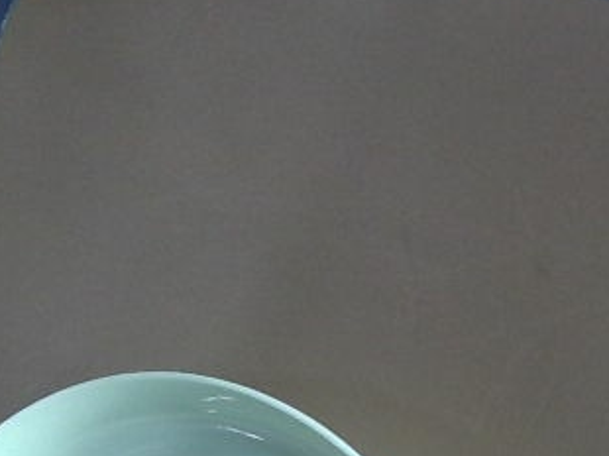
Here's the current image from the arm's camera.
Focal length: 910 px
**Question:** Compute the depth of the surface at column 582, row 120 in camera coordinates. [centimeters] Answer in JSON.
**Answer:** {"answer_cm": 20.2}

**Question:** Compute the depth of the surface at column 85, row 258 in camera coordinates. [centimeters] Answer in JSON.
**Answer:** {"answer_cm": 26.7}

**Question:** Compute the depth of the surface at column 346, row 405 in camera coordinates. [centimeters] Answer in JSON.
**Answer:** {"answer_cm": 21.3}

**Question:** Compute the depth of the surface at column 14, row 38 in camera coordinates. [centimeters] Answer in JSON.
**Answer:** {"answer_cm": 30.6}

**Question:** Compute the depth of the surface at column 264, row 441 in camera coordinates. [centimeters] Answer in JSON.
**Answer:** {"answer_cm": 21.8}

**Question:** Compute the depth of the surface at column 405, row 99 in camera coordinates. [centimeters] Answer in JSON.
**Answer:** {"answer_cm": 22.7}

